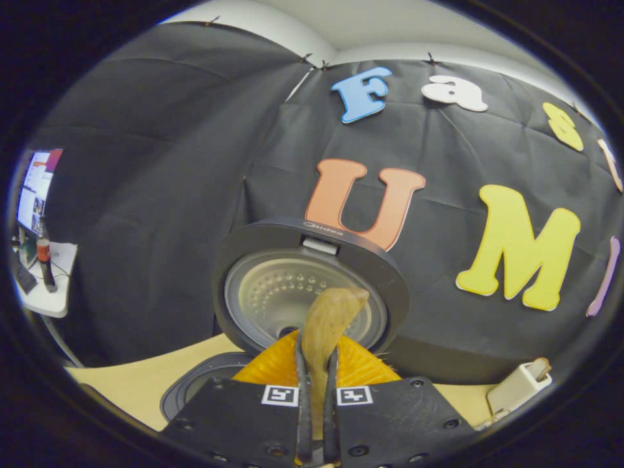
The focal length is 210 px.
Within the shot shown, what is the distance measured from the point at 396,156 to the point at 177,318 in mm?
984

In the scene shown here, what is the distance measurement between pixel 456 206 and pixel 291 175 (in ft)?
1.710

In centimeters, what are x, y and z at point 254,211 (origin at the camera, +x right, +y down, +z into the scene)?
(-20.4, -9.4, 74.3)

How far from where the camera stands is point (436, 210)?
18.91 inches

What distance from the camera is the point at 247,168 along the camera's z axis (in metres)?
0.779

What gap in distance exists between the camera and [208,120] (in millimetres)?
579

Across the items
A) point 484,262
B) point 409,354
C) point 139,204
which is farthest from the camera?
point 139,204

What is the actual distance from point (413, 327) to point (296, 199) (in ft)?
1.790

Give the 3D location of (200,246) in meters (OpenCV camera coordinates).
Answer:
(-0.401, 0.040, 0.698)

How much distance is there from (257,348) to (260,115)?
89.8 cm

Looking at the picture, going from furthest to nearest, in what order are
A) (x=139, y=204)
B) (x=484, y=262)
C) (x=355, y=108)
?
(x=355, y=108) > (x=139, y=204) > (x=484, y=262)

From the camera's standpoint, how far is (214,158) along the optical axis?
0.657m

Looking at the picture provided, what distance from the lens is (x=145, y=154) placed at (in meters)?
0.541

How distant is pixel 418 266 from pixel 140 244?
0.835 meters

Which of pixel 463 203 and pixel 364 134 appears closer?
pixel 463 203

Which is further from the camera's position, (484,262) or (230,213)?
(230,213)

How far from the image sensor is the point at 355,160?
625mm

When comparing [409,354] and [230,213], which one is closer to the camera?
[409,354]

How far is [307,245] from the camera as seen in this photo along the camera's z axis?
14.7 centimetres

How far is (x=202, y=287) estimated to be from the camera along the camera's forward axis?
2.366 ft

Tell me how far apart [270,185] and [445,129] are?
62.3cm

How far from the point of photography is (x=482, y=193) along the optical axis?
0.413 metres

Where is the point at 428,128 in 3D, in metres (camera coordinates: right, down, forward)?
(0.356, -0.384, 0.522)
